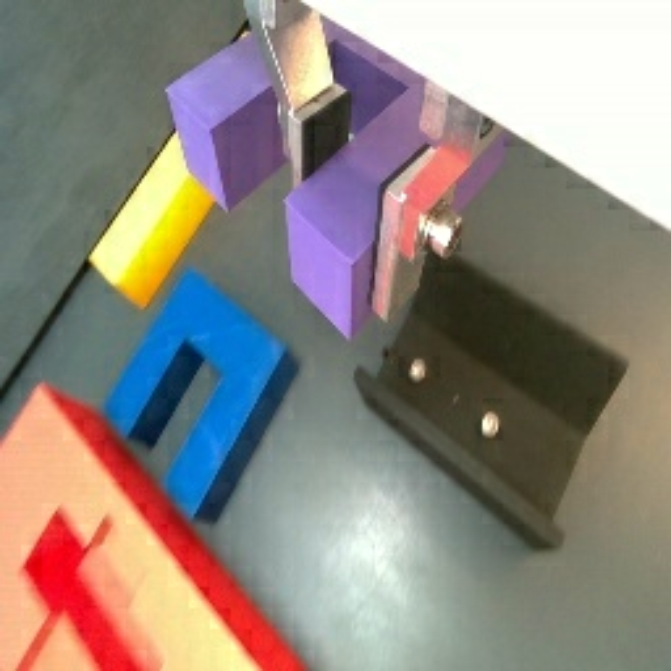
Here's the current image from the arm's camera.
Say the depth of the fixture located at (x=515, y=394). 9.9 inches
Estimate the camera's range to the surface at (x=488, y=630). 8.9 inches
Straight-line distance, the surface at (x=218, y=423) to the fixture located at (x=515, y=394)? 7.4 inches
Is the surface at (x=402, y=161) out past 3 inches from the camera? yep
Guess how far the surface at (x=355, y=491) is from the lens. 10.4 inches
